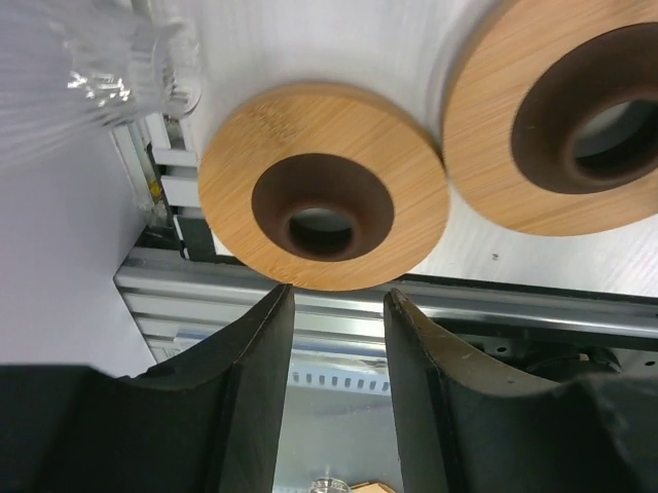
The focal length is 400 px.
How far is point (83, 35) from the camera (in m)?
0.146
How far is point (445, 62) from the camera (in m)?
0.149
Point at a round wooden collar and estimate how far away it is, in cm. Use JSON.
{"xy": [306, 146], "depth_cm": 16.7}
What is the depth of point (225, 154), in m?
0.175
